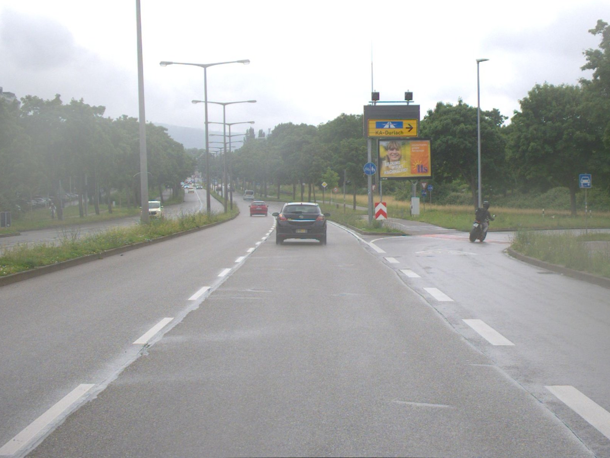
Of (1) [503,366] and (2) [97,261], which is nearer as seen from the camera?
(1) [503,366]

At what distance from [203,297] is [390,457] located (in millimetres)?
11458

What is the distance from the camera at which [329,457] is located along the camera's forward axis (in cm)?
762

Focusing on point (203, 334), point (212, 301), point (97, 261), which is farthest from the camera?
point (97, 261)

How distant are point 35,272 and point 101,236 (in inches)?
407

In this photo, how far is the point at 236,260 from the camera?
29121 mm

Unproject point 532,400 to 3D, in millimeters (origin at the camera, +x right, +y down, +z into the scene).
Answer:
(1704, 1276, 9774)

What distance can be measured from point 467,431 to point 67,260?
19359 mm

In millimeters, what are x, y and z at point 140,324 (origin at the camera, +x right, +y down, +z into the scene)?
(-1868, 1084, 14895)

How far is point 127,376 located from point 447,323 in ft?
18.4

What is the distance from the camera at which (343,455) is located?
301 inches

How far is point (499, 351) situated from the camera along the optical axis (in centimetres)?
1275

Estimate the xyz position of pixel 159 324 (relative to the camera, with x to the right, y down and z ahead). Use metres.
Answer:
(-1.66, 1.08, 14.87)

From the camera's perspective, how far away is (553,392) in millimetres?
10076

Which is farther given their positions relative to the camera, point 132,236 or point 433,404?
point 132,236

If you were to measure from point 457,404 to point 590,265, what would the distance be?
17.7 m

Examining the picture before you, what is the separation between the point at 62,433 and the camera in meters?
8.24

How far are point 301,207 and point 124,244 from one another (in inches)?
364

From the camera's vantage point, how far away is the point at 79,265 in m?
26.7

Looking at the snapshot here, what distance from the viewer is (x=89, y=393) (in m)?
9.85

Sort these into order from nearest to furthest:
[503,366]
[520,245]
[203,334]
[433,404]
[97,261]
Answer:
[433,404]
[503,366]
[203,334]
[97,261]
[520,245]

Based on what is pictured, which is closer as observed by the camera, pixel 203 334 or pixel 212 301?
pixel 203 334

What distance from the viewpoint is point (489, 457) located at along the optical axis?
759cm
